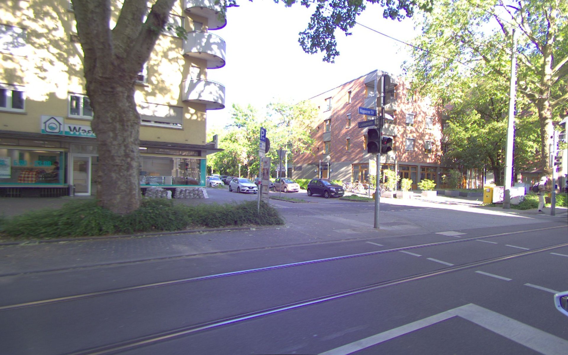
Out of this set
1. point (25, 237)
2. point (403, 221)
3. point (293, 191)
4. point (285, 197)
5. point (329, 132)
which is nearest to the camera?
point (25, 237)

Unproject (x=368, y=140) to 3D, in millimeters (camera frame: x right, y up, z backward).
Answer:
(2555, 1151, -9013)

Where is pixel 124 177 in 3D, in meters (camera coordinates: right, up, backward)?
(-3.95, 0.06, -7.12)

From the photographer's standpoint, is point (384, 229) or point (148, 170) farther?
point (148, 170)

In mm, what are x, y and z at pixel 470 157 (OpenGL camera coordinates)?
(19719, 2300, -31118)

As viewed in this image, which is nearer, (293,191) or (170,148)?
(170,148)

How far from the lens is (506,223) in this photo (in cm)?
1041

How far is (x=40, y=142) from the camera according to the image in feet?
58.1

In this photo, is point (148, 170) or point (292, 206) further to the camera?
point (148, 170)

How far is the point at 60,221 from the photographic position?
6.50 meters

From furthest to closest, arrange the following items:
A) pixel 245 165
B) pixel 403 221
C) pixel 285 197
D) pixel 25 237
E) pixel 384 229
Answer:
pixel 245 165, pixel 285 197, pixel 403 221, pixel 384 229, pixel 25 237

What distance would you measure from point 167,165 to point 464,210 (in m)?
19.8

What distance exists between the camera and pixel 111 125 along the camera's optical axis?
690cm

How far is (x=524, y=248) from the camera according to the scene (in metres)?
6.60

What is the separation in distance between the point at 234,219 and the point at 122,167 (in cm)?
325

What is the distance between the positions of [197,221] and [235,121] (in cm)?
4702

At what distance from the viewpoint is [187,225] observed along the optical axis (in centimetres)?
800

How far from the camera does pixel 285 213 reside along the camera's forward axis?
37.4ft

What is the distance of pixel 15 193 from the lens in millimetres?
14386

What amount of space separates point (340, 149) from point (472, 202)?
2138cm

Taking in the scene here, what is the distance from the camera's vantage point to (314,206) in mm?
14652

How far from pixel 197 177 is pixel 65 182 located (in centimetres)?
692

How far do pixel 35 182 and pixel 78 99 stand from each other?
4667 millimetres
